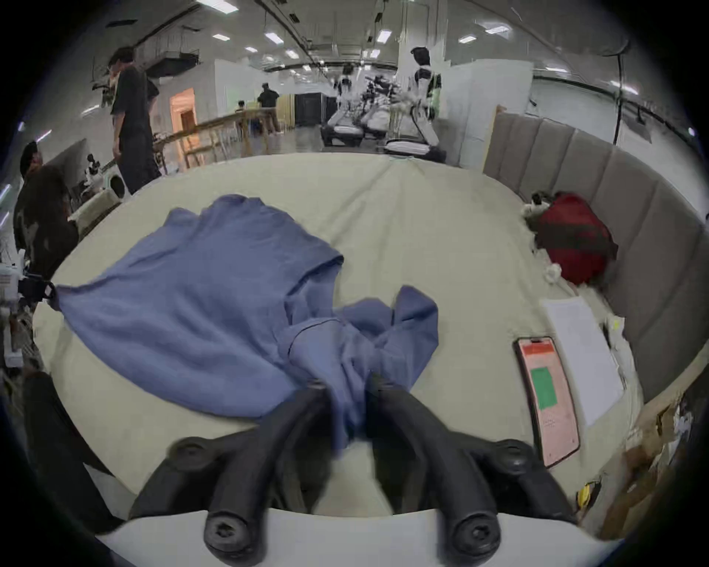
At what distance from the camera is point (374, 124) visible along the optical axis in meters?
3.62

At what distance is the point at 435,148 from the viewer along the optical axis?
1860mm

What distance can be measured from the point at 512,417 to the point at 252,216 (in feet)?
1.52

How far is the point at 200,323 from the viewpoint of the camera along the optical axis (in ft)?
0.51

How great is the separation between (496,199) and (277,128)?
6.35 metres

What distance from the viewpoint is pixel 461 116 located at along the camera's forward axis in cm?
210.2

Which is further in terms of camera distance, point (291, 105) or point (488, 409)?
point (291, 105)

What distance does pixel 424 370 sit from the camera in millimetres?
165

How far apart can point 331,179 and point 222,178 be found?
0.42 m

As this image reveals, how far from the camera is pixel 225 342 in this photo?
14.7 centimetres

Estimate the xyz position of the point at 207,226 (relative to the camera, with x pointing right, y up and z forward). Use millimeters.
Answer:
(-266, 103, 310)

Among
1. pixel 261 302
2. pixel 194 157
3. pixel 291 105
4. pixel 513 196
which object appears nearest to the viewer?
pixel 261 302

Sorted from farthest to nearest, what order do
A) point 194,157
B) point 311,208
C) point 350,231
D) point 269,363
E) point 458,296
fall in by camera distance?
point 194,157
point 311,208
point 350,231
point 458,296
point 269,363

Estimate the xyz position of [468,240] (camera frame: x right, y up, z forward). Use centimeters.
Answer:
(21.1, 8.1, 34.8)

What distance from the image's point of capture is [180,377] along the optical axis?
0.387 ft

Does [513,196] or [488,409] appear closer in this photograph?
[488,409]

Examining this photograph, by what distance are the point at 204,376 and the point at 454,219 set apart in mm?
475

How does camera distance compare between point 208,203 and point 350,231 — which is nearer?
point 350,231

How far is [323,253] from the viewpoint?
0.27m

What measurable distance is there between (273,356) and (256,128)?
683.2 centimetres

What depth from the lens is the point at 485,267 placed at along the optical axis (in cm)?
29.6

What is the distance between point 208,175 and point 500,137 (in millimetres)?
1256

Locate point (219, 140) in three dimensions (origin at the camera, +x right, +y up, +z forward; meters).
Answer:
(-1.943, 2.053, 2.126)
